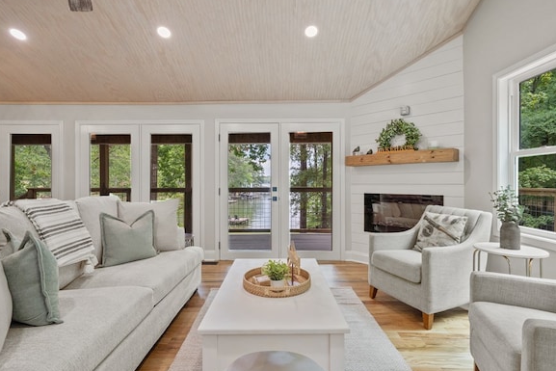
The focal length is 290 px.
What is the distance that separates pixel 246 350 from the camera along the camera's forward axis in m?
1.33

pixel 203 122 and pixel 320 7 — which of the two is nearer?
pixel 320 7

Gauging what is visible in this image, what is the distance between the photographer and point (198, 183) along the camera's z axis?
4206mm

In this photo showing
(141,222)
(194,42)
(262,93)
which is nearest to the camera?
(141,222)

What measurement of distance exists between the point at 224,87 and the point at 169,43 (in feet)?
2.80

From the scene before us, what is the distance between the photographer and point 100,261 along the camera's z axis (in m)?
2.31

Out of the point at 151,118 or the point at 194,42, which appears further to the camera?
the point at 151,118

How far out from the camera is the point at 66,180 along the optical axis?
4311 millimetres

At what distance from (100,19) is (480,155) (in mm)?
4038

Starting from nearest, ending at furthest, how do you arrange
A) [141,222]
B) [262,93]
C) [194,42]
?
1. [141,222]
2. [194,42]
3. [262,93]

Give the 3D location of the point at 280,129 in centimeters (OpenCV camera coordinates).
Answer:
(4, -81, 415)

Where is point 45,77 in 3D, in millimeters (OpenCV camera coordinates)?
(-2999, -1398, 3756)

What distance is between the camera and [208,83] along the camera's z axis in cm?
379

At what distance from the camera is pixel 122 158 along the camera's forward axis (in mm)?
4295

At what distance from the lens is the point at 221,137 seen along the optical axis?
13.7ft

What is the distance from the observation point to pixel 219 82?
12.4ft

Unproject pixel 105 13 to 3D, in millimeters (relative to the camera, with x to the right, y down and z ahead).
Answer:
(-1713, -1708, 2867)

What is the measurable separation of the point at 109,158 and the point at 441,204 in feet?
14.9

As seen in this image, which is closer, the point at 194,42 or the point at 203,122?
the point at 194,42

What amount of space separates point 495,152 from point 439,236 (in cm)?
94

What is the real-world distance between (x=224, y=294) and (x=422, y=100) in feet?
10.0

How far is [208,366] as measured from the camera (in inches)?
52.0

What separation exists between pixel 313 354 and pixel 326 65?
310 centimetres
